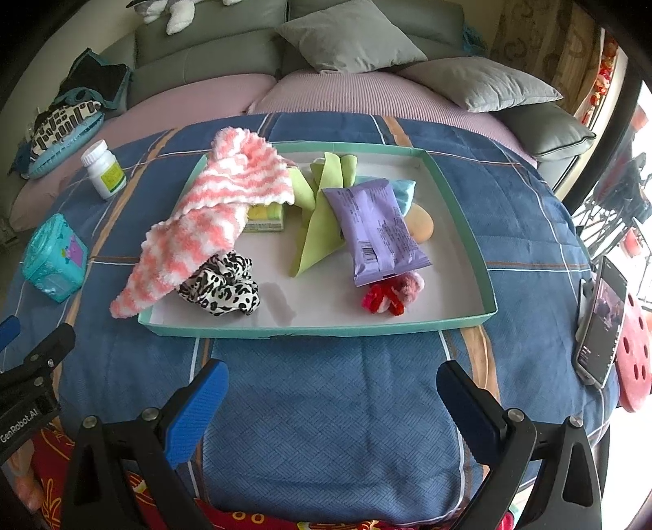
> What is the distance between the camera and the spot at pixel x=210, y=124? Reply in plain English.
The distance between the lens and the spot at pixel x=210, y=124 is 0.369 m.
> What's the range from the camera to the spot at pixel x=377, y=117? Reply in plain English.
The distance from the camera to the spot at pixel x=377, y=117 is 0.390 m.
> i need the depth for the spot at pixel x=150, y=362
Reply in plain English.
The spot at pixel x=150, y=362 lies at roughly 0.165 m from the camera.
